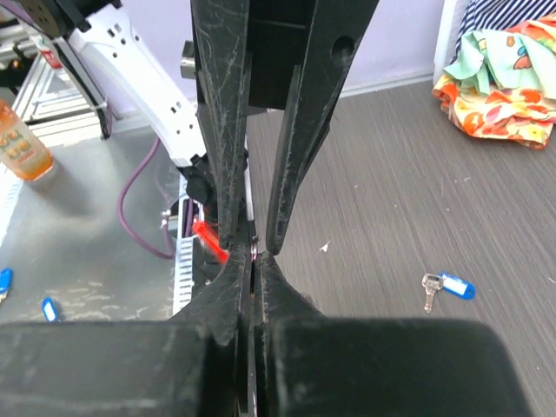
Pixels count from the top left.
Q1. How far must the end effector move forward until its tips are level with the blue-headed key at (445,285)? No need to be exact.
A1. 16 cm ahead.

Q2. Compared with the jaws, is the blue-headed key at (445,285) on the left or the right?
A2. My answer: right.

